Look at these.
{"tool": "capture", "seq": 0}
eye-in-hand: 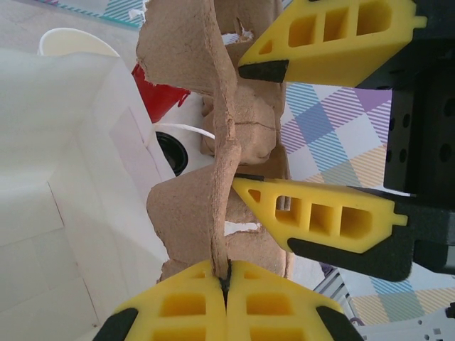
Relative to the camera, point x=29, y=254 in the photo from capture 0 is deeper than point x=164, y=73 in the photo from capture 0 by 23.1 cm.
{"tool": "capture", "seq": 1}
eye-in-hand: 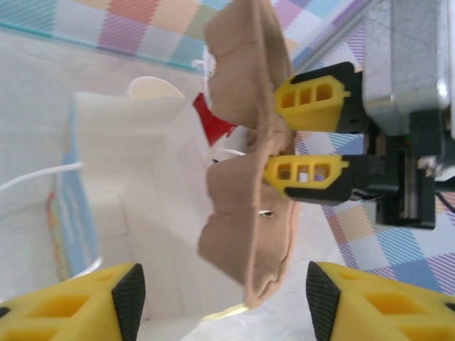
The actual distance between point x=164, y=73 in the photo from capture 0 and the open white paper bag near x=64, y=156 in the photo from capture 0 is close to 26.4 cm.
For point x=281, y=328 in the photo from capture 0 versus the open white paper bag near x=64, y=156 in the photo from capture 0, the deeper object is the open white paper bag near x=64, y=156 in the photo from capture 0.
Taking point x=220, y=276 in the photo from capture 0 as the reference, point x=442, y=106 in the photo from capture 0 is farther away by 2.6 cm.
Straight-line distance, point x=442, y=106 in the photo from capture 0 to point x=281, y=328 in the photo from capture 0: 10.1 cm.
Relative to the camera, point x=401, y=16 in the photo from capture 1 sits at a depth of 9.4 cm.
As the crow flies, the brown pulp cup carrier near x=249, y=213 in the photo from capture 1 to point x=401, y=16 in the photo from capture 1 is 9.9 cm.
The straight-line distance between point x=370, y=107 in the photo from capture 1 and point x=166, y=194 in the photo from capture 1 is 28.8 cm.
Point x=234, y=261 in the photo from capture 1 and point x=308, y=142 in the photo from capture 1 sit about 84.3 cm from each other.
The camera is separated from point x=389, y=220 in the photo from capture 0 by 8.9 cm.
